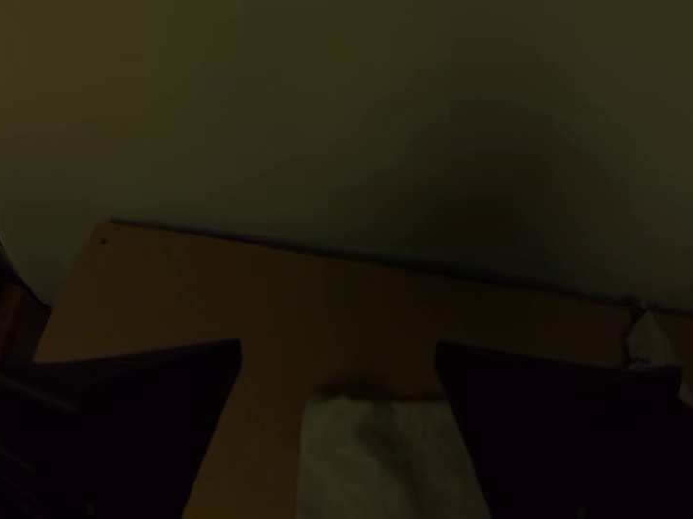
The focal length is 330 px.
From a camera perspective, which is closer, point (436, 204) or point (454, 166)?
point (454, 166)

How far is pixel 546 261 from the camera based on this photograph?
1.162ft

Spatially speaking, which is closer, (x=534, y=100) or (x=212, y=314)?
(x=534, y=100)

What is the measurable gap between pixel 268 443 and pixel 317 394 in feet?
0.180

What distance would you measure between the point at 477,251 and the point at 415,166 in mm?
136

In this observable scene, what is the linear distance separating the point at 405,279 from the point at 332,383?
12.8 cm

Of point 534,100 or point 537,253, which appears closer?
point 534,100

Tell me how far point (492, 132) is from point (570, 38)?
0.343 feet

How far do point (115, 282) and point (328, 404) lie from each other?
0.226m

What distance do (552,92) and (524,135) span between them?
47 mm

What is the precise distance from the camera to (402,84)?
20.7 cm

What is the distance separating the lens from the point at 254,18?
0.549 feet

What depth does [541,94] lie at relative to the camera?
19.8 centimetres

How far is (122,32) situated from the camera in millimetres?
158

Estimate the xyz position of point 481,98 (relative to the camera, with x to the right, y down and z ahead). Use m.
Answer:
(0.099, -0.118, 0.209)

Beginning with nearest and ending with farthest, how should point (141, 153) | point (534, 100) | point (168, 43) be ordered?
point (168, 43) < point (534, 100) < point (141, 153)

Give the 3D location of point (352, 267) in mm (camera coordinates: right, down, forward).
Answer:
(6, 8, 322)

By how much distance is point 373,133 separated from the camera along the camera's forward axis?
242 mm

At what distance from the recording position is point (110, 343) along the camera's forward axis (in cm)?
22.6

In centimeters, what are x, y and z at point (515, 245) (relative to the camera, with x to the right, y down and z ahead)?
(18.7, -1.6, 33.5)

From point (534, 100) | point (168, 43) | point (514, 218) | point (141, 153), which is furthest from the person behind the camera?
point (514, 218)

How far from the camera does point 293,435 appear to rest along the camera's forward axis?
219mm

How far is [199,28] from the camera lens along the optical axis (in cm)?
16.8
